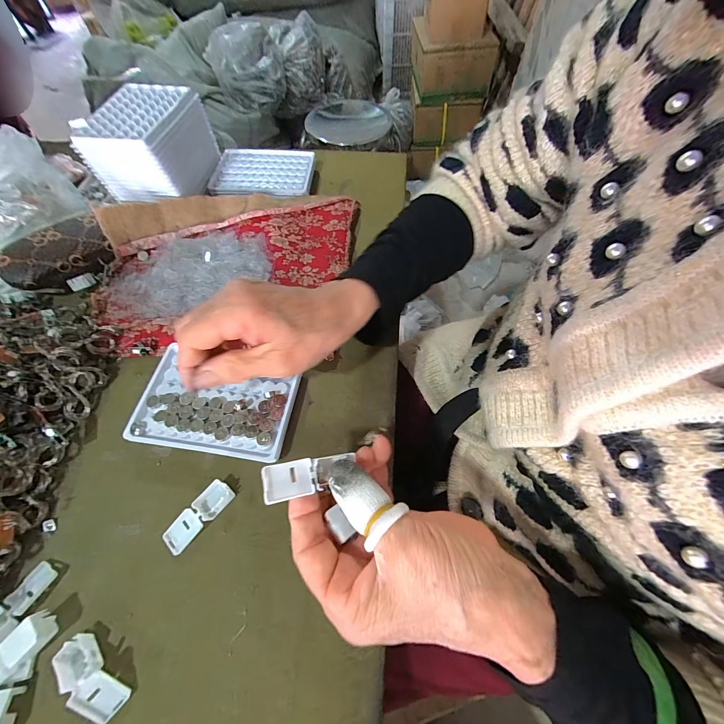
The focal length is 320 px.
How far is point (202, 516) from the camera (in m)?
0.238
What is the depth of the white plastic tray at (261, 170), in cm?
44.2
